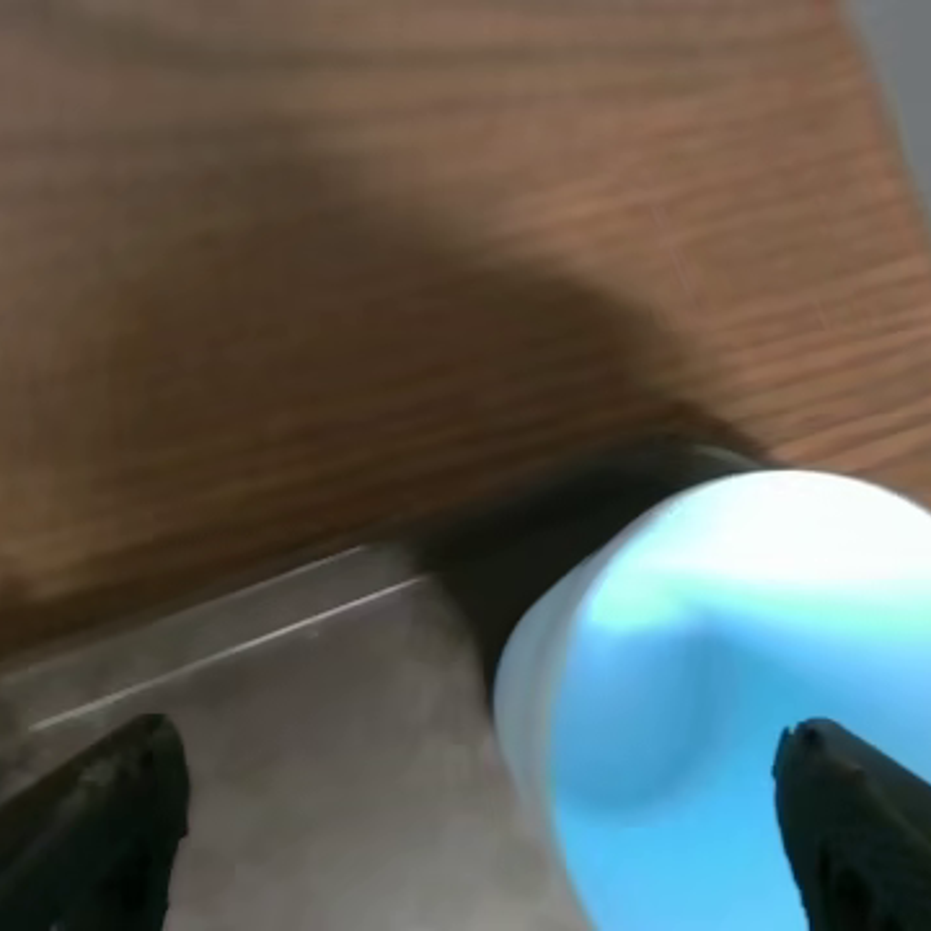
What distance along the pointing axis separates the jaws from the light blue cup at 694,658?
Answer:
About 8.1 centimetres
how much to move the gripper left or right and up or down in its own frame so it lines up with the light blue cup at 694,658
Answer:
4.7 centimetres right / 5.0 centimetres down
